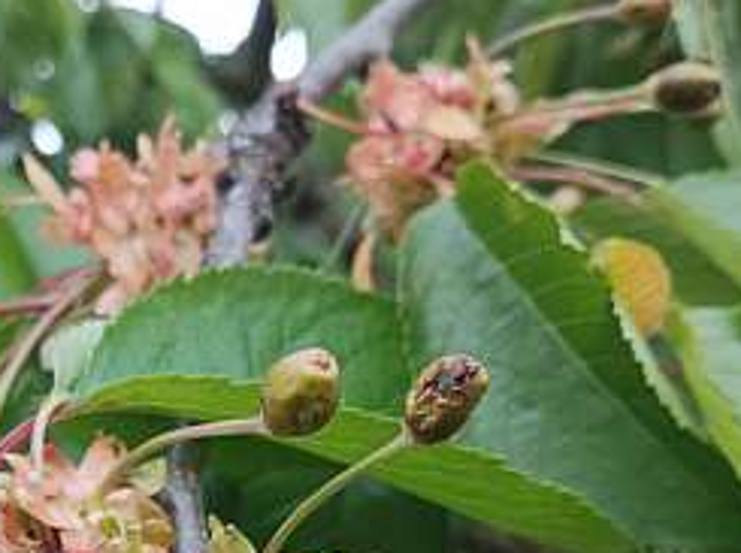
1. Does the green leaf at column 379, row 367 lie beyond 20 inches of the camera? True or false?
false
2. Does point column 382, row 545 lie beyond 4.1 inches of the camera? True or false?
true
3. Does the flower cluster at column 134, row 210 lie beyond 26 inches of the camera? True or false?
false
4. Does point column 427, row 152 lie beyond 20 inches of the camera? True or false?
false
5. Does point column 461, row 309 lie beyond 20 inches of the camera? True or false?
false
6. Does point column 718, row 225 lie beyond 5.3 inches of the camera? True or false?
true
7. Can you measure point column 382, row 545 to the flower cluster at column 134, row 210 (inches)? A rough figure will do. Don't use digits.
two inches
